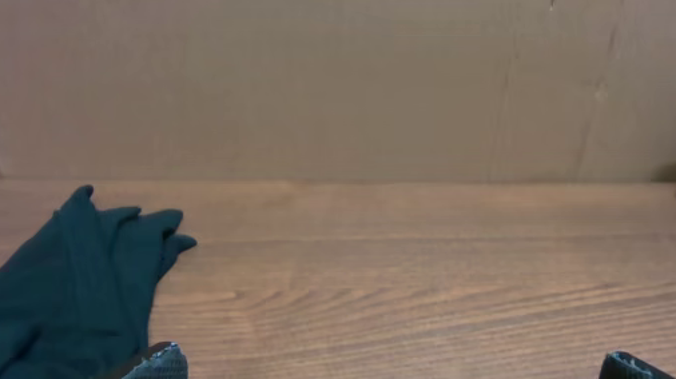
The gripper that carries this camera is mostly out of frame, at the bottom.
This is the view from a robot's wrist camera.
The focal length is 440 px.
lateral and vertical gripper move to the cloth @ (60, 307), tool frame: 10.4 inches to the left, 5.6 inches down.
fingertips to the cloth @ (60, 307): 14.1 inches.
